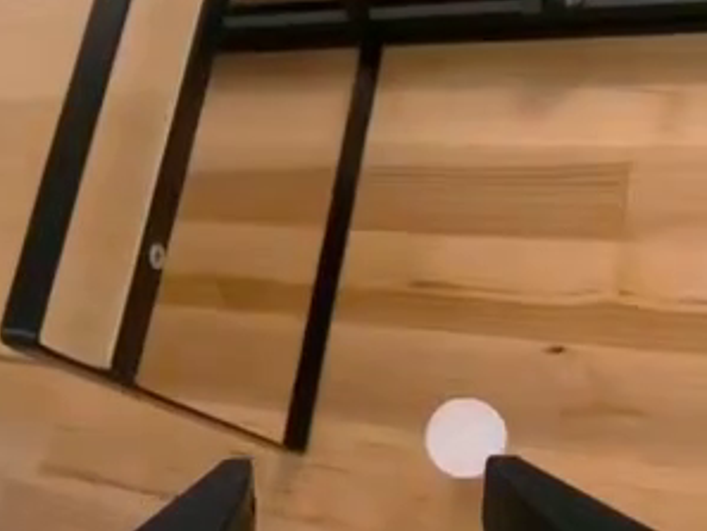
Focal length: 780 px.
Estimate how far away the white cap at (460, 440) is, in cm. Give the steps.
True span ≈ 2.8 cm
Edges: (435, 466), (493, 407)
Span in pixels = sqrt((493 - 435)^2 + (466 - 407)^2) = 83 px
Depth = focal length * true span / span in pixels = 780 * 2.8 / 83 = 26.3 cm
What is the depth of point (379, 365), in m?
0.339
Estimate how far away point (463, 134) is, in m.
0.353
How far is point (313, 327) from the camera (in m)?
0.352
